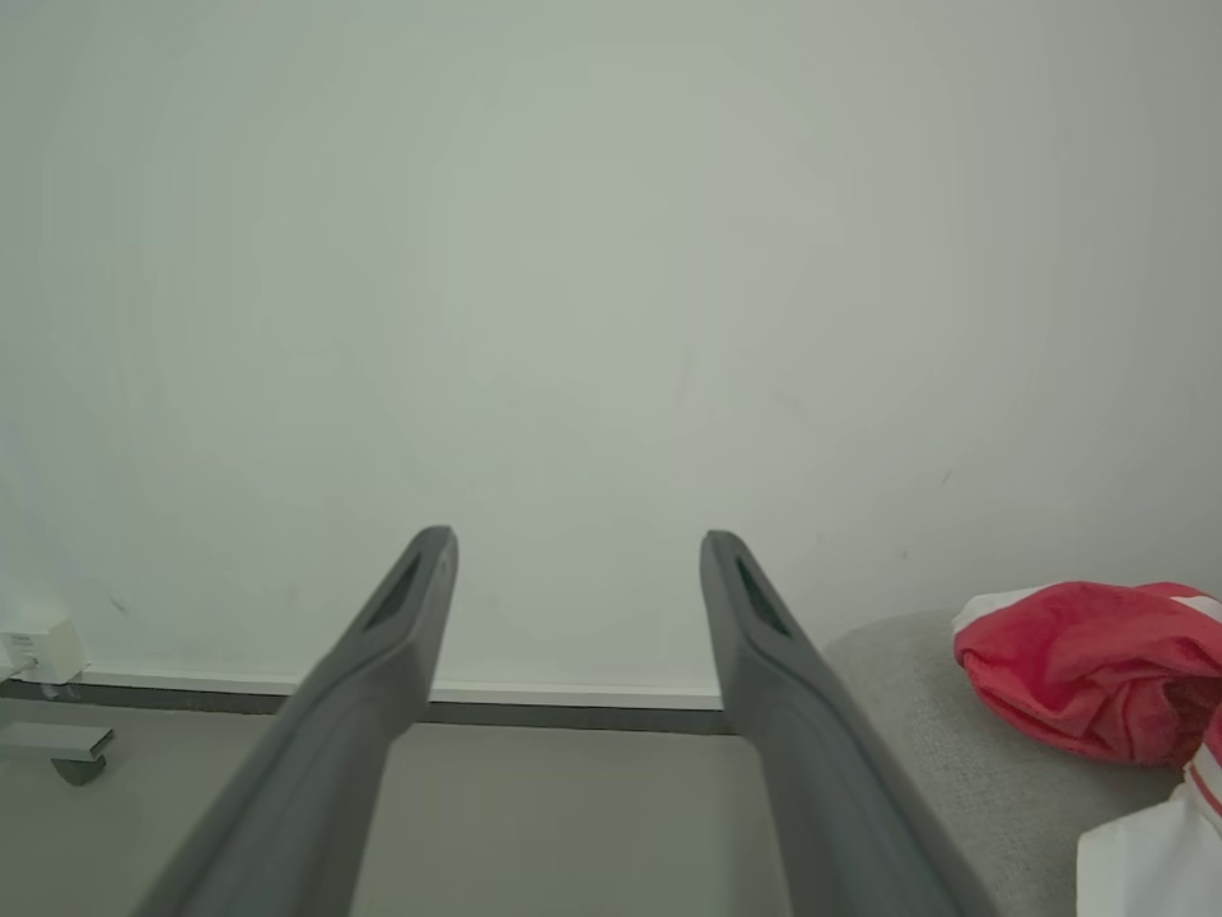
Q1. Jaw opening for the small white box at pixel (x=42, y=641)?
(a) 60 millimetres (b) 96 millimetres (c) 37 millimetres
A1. b

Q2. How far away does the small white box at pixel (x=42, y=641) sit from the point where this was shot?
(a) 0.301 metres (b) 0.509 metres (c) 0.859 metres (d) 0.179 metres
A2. c

